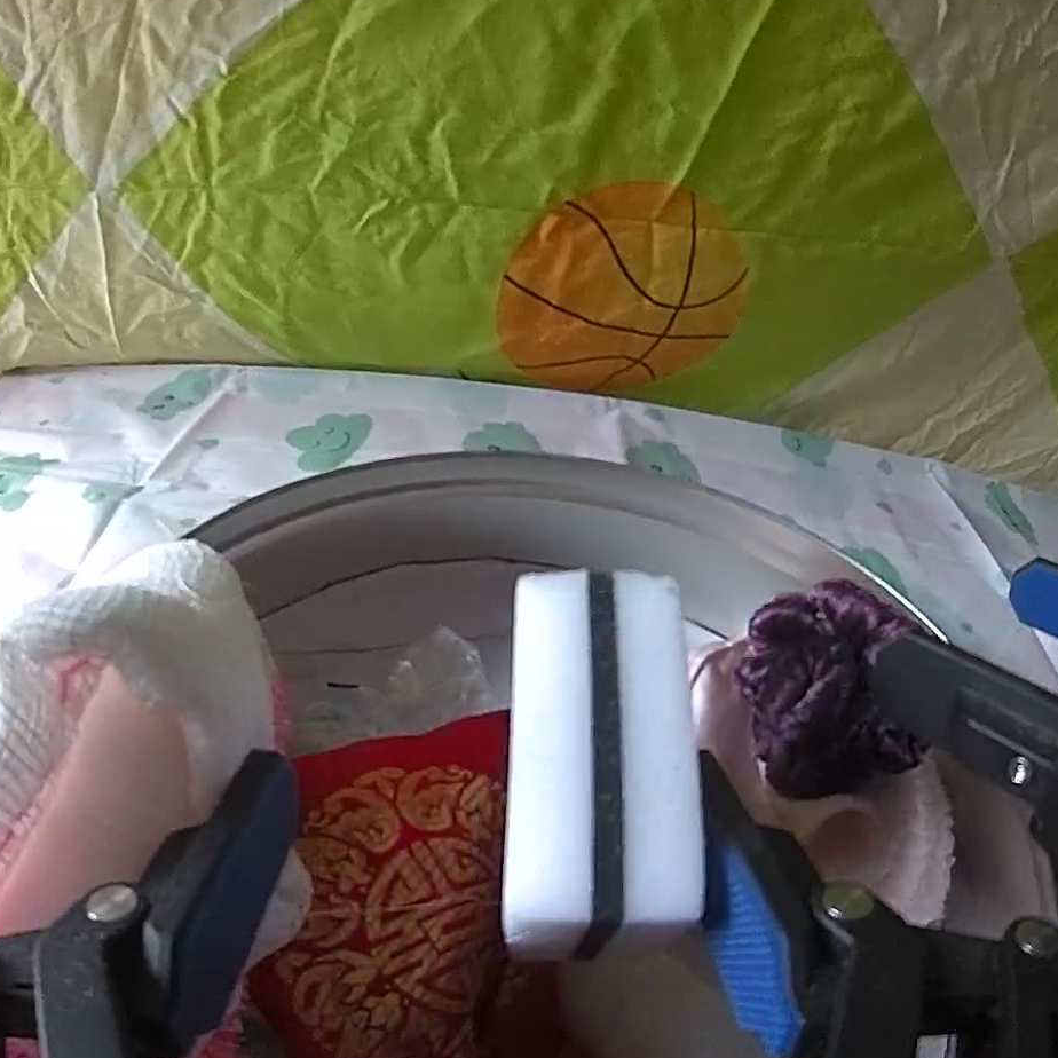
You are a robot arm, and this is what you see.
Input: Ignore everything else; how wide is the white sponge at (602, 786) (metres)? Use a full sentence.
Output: Side to side, the width of the white sponge at (602, 786) is about 0.027m.
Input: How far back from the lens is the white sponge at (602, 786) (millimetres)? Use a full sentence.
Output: The estimated depth of the white sponge at (602, 786) from the camera is 93mm.
